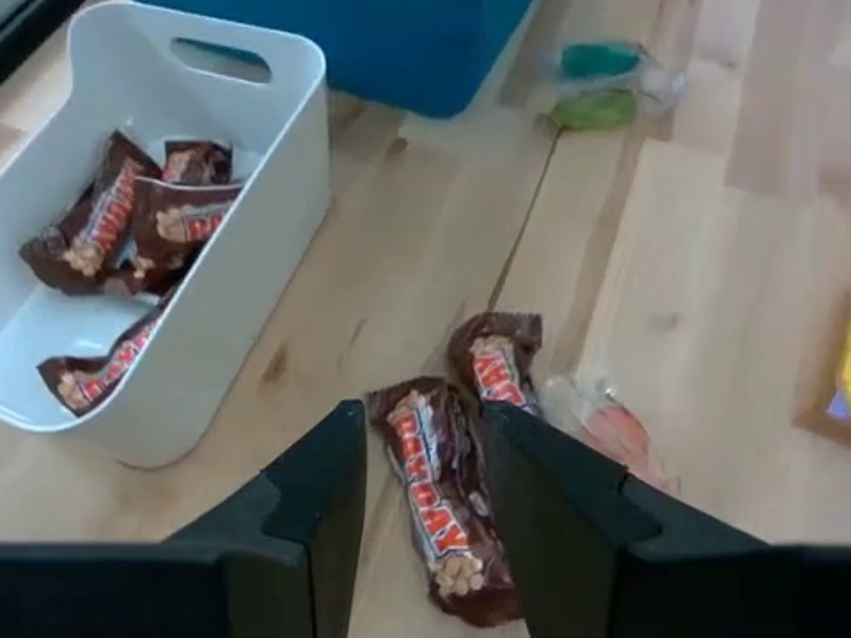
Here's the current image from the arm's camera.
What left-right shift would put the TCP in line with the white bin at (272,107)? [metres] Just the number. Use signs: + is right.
-0.063
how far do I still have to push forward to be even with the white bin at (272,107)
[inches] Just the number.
8.5
